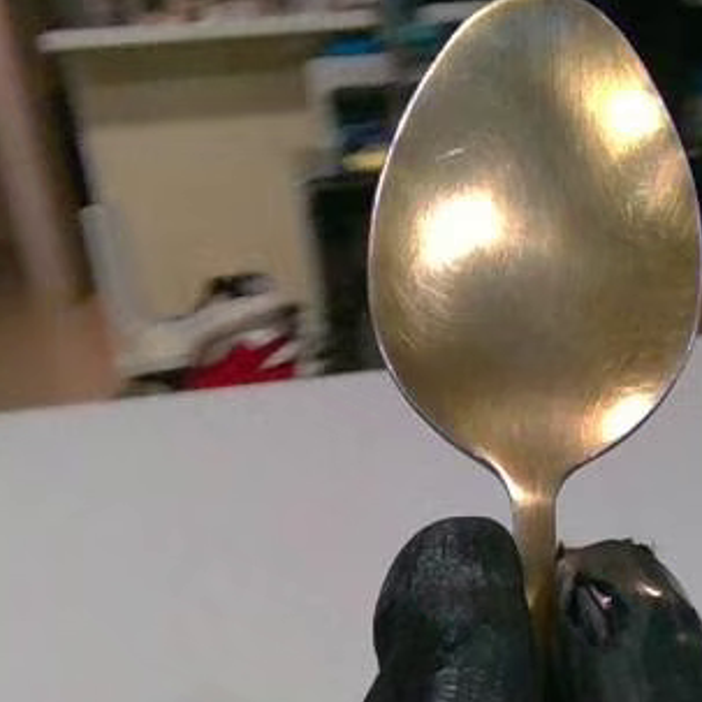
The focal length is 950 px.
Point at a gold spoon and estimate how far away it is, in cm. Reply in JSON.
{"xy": [534, 272], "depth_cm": 11.5}
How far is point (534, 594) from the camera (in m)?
0.106
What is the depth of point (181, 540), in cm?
43.4
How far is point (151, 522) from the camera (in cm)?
45.2
